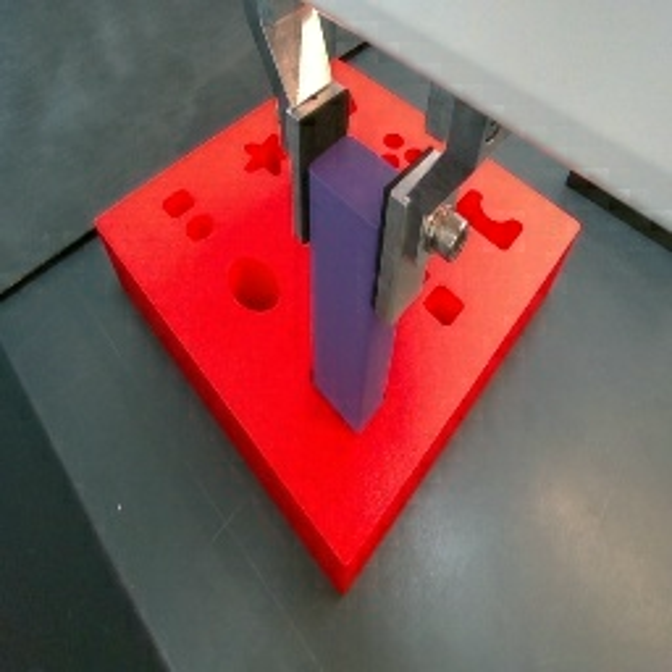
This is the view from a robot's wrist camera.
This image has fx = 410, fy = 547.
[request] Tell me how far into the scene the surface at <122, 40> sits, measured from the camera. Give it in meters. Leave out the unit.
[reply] 0.330
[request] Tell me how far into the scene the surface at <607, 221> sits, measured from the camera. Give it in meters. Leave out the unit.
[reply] 0.344
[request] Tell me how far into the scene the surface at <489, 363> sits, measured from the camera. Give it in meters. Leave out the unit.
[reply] 0.225
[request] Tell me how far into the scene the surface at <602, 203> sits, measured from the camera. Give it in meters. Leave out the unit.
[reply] 0.349
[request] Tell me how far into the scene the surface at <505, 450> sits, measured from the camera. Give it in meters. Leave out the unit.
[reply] 0.251
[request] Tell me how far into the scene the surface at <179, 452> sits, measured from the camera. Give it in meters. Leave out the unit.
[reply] 0.248
